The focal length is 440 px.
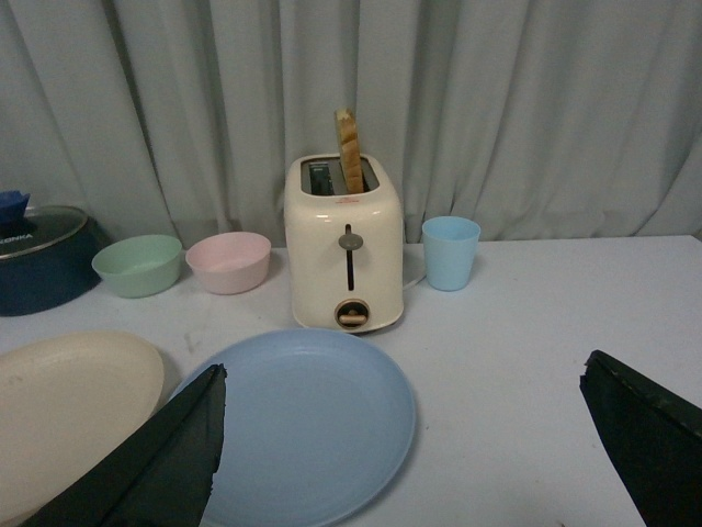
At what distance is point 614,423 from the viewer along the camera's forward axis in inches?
3.51

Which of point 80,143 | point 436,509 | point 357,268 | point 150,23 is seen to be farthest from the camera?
point 80,143

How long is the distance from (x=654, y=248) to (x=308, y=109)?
57.3cm

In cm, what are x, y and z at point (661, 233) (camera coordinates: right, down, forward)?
(51.1, -5.8, 71.2)

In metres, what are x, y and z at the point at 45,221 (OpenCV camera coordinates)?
(-0.424, -0.066, 0.600)

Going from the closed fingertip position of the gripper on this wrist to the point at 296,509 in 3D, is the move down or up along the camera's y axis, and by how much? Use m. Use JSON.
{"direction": "down", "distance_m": 0.160}

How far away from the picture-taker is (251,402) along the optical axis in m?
0.426

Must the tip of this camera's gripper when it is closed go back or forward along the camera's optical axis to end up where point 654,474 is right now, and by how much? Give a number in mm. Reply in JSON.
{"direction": "back", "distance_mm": 21}

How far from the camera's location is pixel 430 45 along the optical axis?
54.9 centimetres

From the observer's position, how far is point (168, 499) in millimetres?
74

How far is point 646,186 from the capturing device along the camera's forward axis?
66.1 centimetres

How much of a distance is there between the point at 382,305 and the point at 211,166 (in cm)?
31.6

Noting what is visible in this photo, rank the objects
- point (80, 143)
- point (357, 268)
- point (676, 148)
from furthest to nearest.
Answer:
1. point (676, 148)
2. point (80, 143)
3. point (357, 268)

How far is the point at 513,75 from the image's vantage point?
1.851 ft

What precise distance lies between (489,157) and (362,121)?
190 mm

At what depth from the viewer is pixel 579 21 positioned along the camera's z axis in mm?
534

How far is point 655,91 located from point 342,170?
1.440ft

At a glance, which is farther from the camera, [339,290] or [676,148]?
[676,148]

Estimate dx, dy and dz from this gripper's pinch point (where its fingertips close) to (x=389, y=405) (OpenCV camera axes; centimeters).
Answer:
(2.8, 10.6, 31.1)

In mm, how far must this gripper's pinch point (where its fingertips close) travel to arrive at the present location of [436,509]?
290

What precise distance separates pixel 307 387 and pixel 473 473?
6.86 inches

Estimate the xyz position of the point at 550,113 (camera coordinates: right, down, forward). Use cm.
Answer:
(27.4, -21.5, 60.0)

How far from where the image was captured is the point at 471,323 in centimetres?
53.2

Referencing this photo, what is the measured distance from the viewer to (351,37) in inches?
21.08

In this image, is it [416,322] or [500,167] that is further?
[500,167]

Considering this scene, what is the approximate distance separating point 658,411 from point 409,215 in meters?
0.607

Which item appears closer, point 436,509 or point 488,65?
point 436,509
